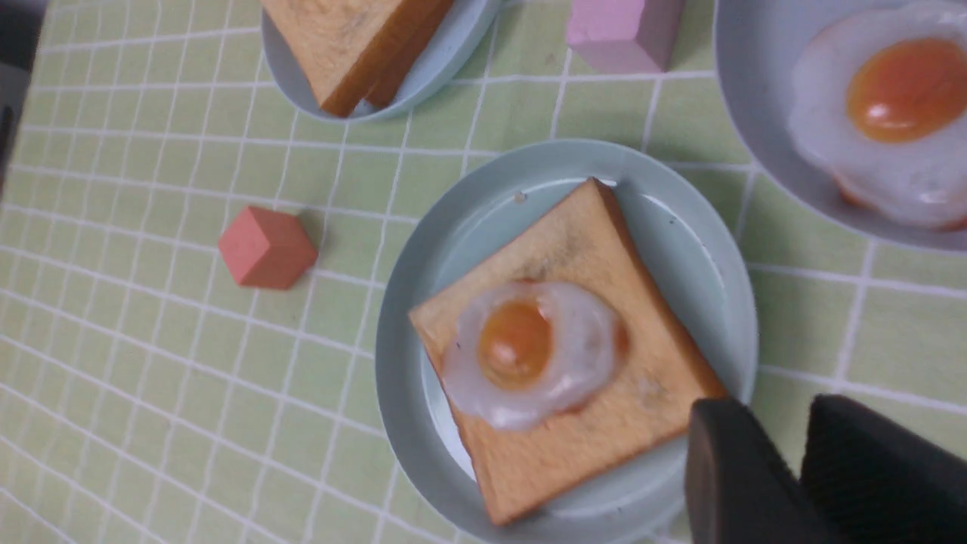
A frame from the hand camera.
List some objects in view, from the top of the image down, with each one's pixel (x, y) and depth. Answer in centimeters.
1. light blue plate: [464, 27], 35.4 cm
2. pink block: [612, 36], 27.5 cm
3. toast slice: [342, 47], 36.3 cm
4. toast slice: [383, 93], 37.8 cm
5. fried egg: [880, 105], 23.8 cm
6. toast slice: [585, 240], 28.7 cm
7. red block: [261, 248], 38.3 cm
8. light blue plate: [695, 261], 27.7 cm
9. fried egg: [520, 354], 29.4 cm

